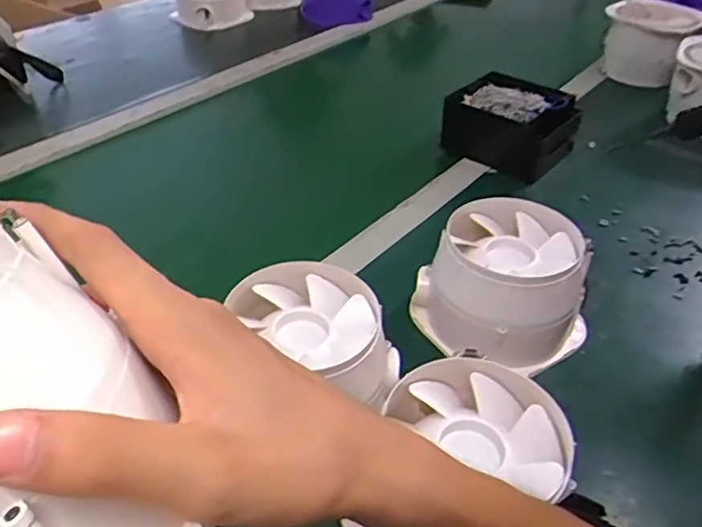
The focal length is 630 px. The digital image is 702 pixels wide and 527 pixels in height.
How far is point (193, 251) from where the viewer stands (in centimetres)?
95.3

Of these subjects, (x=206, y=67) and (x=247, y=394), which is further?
(x=206, y=67)

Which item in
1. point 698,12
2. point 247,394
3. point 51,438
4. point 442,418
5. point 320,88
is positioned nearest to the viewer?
point 51,438

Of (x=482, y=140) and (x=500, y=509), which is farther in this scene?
(x=482, y=140)

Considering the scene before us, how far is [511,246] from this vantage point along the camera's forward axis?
55.2 centimetres

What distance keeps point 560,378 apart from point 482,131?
1.162 feet

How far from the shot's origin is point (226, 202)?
3.137 feet

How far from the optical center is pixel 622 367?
54.6 cm

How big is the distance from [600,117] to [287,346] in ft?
1.920

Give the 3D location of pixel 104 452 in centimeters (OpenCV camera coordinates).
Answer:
(-6.0, 4.6, 15.5)

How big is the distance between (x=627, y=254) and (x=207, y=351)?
0.572 metres

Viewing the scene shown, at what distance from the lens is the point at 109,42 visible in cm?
106.3

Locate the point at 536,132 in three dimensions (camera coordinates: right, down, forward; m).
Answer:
(0.220, -0.155, 0.752)

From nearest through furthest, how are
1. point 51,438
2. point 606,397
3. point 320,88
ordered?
1. point 51,438
2. point 606,397
3. point 320,88

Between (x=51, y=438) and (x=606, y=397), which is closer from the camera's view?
(x=51, y=438)

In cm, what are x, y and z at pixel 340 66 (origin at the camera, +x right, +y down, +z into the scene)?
(-2.4, -43.2, 139.0)

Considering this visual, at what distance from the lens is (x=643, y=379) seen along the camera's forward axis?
542 mm

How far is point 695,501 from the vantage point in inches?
17.92

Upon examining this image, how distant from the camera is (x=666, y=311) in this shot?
0.600 metres

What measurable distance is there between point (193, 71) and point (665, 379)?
3.129 ft

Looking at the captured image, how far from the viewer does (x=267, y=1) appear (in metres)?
1.213

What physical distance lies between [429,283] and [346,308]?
11.5 centimetres

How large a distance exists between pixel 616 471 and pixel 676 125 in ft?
1.085
